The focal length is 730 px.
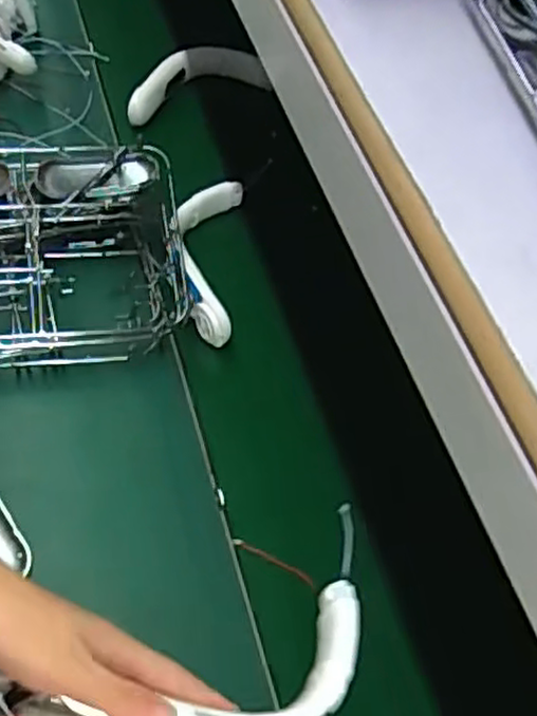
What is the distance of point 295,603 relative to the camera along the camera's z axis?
709mm

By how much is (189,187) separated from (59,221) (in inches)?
7.59

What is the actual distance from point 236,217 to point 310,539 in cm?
44.0

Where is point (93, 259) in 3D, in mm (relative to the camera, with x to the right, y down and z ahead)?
(-207, -114, 827)

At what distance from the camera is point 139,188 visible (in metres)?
0.794

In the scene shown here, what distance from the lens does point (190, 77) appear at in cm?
106.1

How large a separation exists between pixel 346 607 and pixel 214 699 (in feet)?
0.397

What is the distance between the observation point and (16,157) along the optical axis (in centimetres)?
78.3

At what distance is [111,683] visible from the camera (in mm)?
363

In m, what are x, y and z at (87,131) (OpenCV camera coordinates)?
(-0.248, -0.303, 0.958)

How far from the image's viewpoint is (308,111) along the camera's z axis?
3.564 ft

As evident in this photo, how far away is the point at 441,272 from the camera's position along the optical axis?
311mm

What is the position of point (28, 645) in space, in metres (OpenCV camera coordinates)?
(-0.126, 0.149, 0.360)

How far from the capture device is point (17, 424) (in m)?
0.731

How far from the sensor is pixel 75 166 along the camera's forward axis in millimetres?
796
